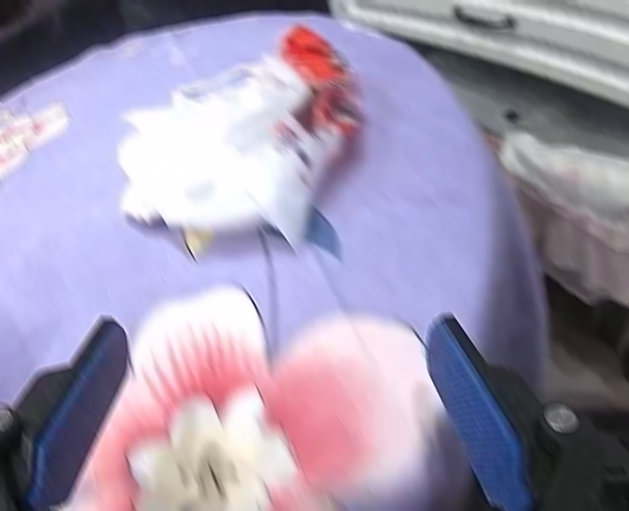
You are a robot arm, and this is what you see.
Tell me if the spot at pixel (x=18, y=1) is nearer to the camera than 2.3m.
yes
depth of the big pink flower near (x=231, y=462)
0.155m
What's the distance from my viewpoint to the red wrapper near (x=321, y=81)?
0.245m
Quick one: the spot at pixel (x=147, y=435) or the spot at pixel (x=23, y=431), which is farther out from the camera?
the spot at pixel (x=147, y=435)
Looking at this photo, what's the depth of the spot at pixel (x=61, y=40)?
1.421m
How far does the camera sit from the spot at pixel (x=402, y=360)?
0.171m
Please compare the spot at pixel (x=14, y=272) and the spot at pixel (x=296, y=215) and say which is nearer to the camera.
the spot at pixel (x=296, y=215)
